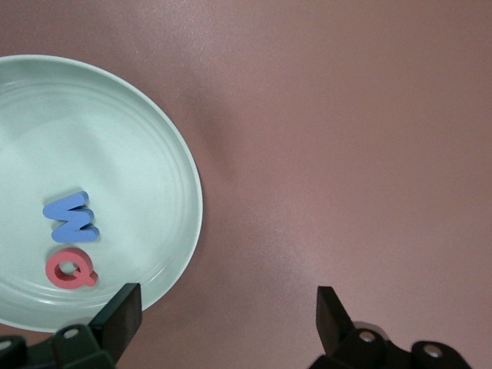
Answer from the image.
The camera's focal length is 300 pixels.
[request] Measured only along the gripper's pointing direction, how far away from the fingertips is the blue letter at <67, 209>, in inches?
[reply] That'd be 2.3 inches.
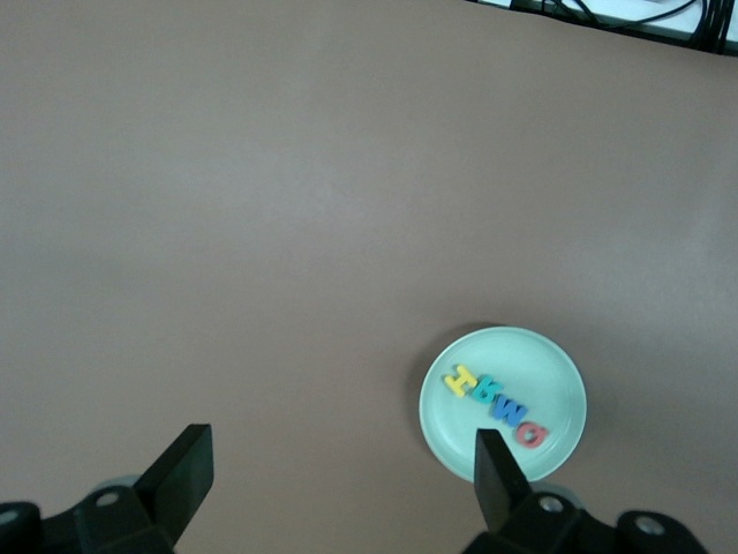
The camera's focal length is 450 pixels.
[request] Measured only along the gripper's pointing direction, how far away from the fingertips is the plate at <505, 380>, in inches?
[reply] That'd be 15.2 inches.
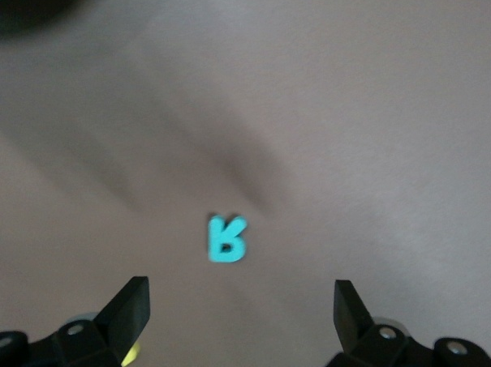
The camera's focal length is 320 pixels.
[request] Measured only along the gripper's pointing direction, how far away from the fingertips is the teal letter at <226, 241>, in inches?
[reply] That'd be 2.6 inches.
